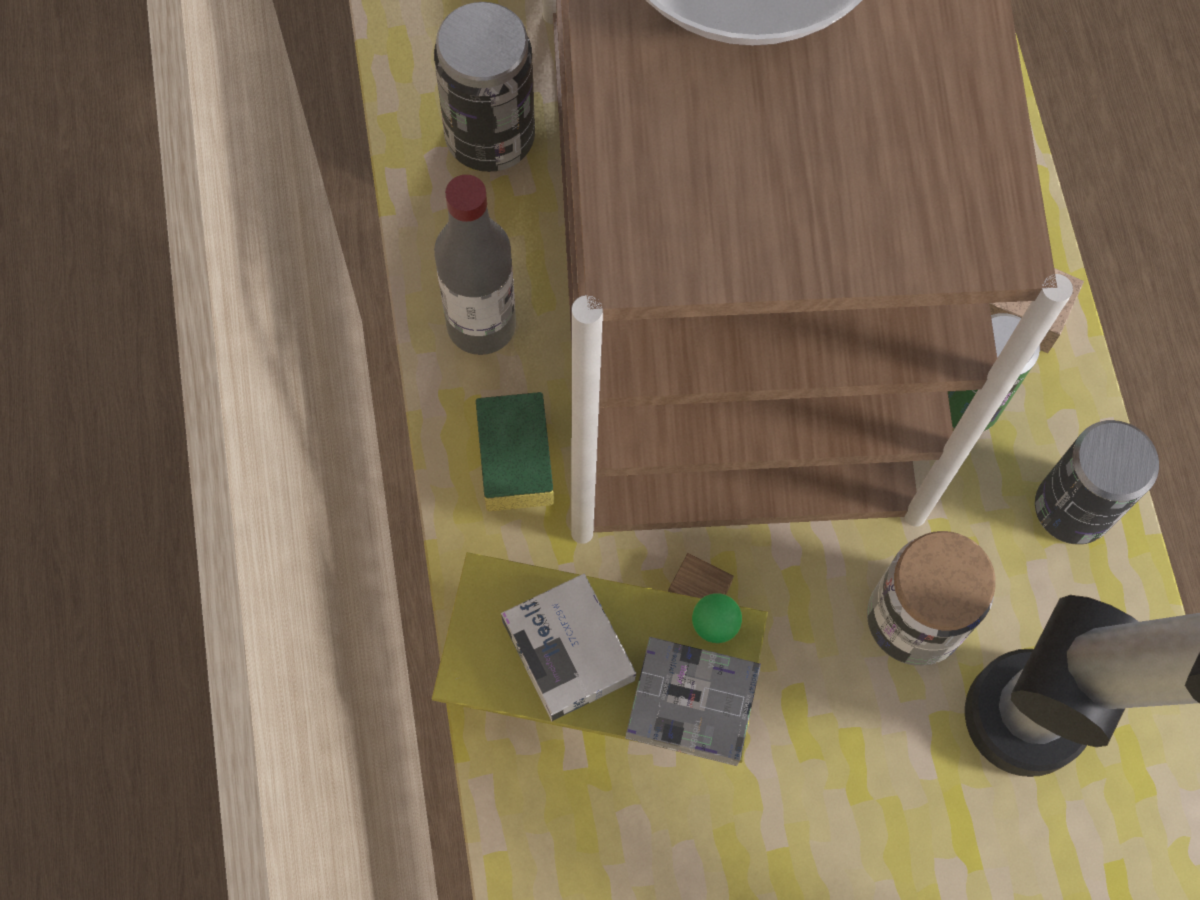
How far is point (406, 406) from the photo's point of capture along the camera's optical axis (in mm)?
1436

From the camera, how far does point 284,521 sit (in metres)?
1.138

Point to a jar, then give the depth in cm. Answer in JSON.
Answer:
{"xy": [485, 86], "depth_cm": 138.1}

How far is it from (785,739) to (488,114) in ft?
1.853

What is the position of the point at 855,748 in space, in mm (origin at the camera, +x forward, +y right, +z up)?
(1342, 201, -235)

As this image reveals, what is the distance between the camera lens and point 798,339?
1.136m

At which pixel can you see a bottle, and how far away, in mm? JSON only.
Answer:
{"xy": [475, 271], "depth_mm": 1312}

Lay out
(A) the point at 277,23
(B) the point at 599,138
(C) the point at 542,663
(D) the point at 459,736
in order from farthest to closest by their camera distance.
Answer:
(A) the point at 277,23
(D) the point at 459,736
(C) the point at 542,663
(B) the point at 599,138

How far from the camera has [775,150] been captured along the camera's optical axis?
1.025 metres

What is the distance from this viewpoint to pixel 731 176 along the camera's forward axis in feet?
3.342

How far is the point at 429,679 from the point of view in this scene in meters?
2.260

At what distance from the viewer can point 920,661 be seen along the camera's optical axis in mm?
1347

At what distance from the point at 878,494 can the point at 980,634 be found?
139 mm

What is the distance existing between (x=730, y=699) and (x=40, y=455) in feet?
4.692

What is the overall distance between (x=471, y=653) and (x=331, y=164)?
4.623 feet

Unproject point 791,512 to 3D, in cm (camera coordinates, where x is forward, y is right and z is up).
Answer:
(139.0, 15.6, -5.1)

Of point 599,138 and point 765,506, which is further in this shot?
point 765,506

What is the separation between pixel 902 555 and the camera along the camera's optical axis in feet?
4.170

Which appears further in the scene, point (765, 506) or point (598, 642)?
point (765, 506)
